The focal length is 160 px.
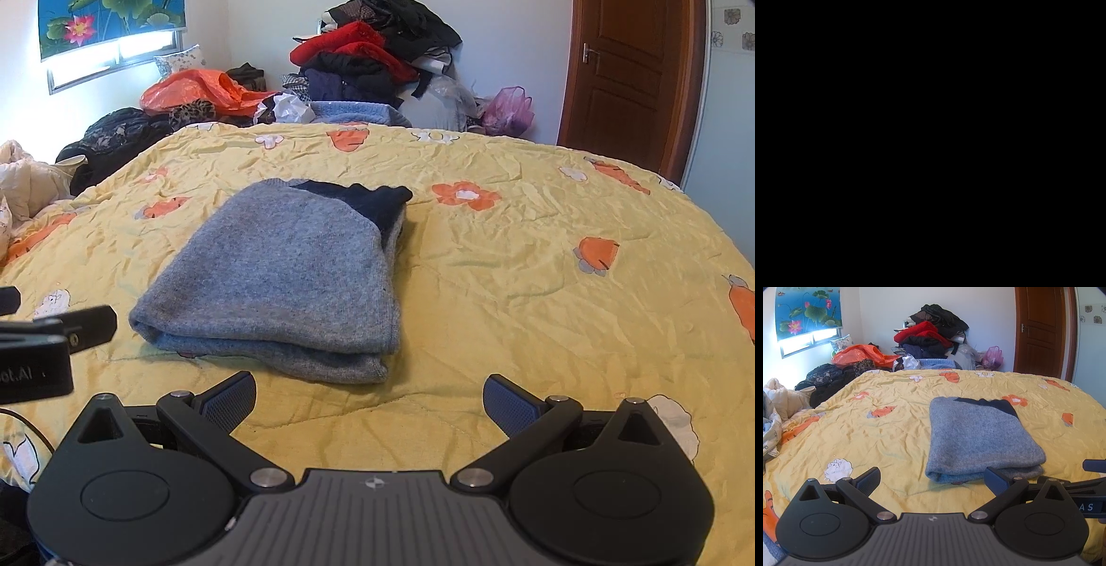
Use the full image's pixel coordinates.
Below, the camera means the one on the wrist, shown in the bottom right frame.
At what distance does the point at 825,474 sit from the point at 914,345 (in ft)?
5.697

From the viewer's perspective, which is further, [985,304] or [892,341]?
[892,341]

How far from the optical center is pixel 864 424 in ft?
1.281

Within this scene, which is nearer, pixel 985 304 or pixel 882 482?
pixel 882 482

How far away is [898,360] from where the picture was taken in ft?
3.155

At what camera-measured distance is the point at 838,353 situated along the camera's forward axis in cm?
99.0

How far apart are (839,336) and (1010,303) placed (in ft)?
8.768

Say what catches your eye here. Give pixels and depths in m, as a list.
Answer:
- wooden door [1041,330]: 1.647 m
- grey knitted sweater [977,437]: 0.284 m
- orange bag [857,355]: 0.910 m
- yellow flowered bedspread [883,437]: 0.343 m

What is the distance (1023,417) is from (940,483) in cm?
30.6

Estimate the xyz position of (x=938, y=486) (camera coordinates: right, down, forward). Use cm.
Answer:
(1.0, 8.9, 23.9)

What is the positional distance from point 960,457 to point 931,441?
0.179 feet

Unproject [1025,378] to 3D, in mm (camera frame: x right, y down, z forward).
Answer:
(478, -263, 697)

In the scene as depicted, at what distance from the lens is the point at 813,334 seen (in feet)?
4.718

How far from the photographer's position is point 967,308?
183.0cm

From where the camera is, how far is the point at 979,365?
1.979 m

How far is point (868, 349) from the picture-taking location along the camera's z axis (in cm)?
93.8

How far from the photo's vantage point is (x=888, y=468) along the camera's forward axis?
10.63 inches

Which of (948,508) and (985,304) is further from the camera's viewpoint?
(985,304)
